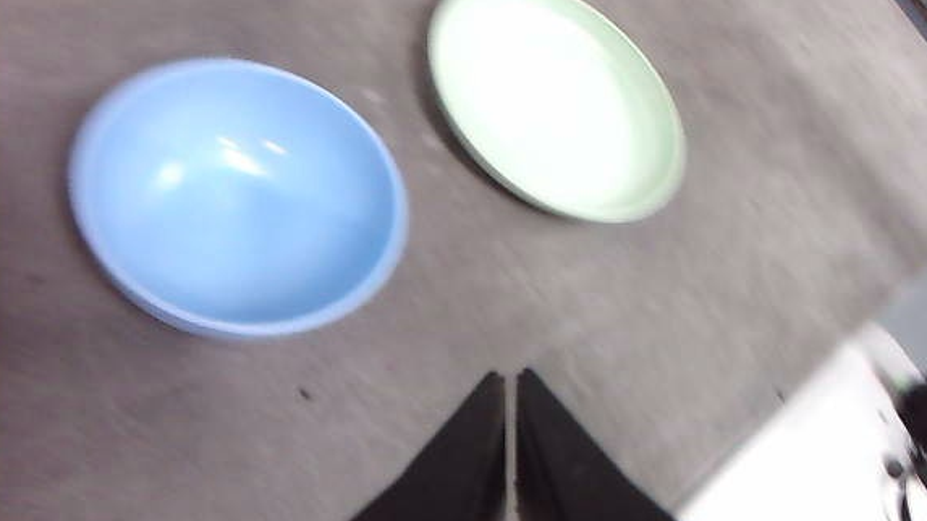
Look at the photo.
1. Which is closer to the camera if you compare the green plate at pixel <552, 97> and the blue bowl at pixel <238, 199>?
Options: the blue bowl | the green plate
the blue bowl
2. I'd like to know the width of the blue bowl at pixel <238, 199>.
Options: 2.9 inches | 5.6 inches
5.6 inches
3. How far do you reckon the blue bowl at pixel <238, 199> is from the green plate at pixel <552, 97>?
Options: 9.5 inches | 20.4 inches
9.5 inches
